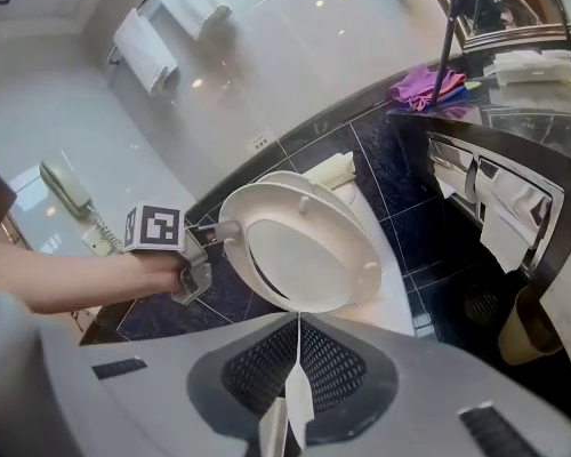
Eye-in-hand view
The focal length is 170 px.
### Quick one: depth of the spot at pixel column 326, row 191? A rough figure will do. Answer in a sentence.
Its depth is about 40 cm.

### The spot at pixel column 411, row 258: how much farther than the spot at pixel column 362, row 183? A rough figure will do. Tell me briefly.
Looks like 16 cm.

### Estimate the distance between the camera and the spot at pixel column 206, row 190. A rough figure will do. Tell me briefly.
About 70 cm.

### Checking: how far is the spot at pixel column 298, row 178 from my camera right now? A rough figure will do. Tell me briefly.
40 cm.

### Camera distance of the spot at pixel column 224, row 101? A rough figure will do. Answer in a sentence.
That's 48 cm.

